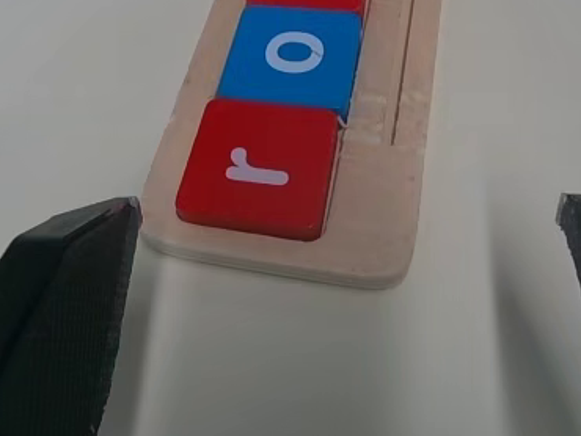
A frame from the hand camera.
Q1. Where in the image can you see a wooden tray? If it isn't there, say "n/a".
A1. 404,118

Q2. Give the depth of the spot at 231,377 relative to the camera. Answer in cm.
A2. 12.0 cm

